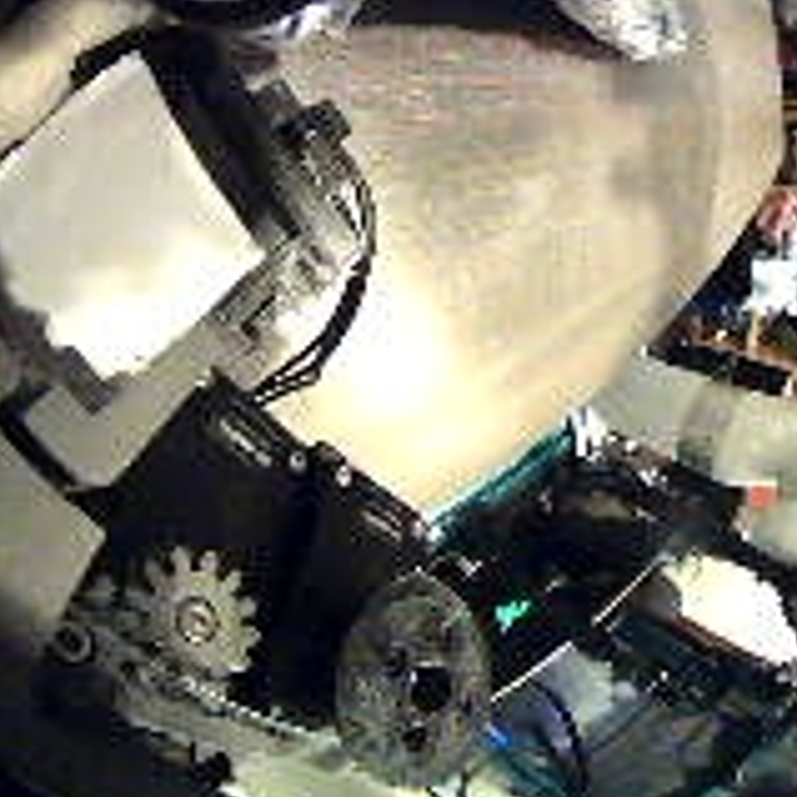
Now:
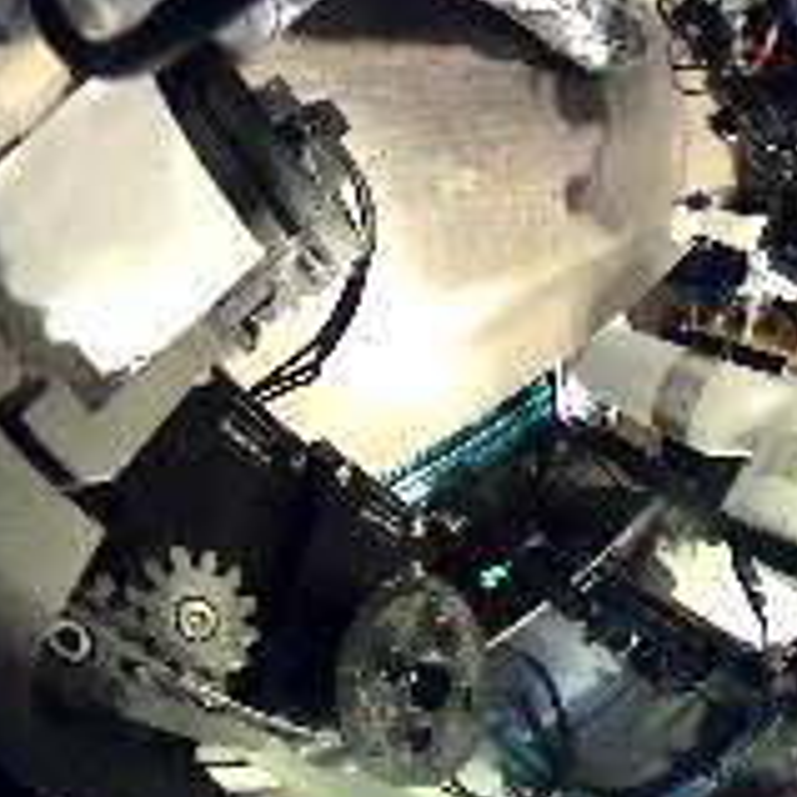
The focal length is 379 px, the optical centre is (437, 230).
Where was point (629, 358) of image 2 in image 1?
[654, 392]
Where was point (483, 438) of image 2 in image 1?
[501, 480]
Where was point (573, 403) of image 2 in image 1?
[592, 439]
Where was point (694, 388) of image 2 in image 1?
[719, 420]
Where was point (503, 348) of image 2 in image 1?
[538, 383]
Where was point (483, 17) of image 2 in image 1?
out of view
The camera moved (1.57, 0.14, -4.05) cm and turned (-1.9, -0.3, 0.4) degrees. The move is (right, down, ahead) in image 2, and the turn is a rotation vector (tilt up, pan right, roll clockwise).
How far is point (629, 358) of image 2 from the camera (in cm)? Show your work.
In image 1: (654, 392)
Lens distortion: too large to triangulate
Estimated depth ~ 37.7 cm
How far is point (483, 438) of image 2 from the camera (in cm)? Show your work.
In image 1: (501, 480)
Lens distortion: too large to triangulate
Estimated depth ~ 39.3 cm
